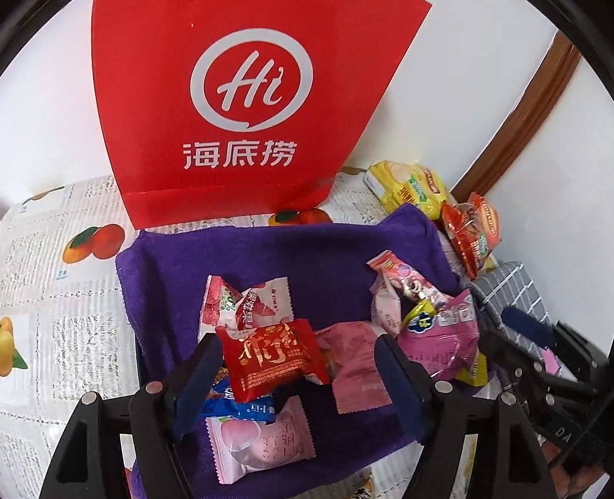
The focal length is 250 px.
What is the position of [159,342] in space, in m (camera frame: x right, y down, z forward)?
(-0.109, 0.067, 0.150)

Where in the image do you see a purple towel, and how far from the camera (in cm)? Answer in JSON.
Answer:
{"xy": [174, 267], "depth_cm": 18.5}

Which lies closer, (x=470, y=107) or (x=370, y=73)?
(x=370, y=73)

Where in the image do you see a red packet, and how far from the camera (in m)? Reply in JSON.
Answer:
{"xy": [273, 361], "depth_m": 0.146}

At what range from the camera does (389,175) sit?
0.341m

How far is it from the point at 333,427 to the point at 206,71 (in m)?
0.275

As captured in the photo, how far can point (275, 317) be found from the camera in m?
0.194

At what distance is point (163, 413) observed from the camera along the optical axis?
55 millimetres

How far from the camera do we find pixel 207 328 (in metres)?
0.167

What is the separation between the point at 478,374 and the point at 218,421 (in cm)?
24.0

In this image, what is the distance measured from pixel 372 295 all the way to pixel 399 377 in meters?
0.175

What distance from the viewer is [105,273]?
0.581 ft

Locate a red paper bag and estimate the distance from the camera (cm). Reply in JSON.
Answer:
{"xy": [239, 97], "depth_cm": 14.6}

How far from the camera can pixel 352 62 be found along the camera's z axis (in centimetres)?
14.3

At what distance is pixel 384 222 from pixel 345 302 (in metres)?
0.132

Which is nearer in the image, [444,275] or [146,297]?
[146,297]

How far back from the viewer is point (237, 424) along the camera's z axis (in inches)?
4.89

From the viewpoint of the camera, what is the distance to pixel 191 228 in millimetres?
239

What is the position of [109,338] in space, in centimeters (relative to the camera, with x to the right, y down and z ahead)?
(-16.4, 7.0, 14.6)

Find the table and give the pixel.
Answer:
(42, 315)

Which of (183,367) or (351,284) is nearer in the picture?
(183,367)

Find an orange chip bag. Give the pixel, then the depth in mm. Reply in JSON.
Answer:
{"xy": [472, 234], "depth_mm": 326}

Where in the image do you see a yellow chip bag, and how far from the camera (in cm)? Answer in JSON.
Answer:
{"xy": [411, 186], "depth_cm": 32.4}
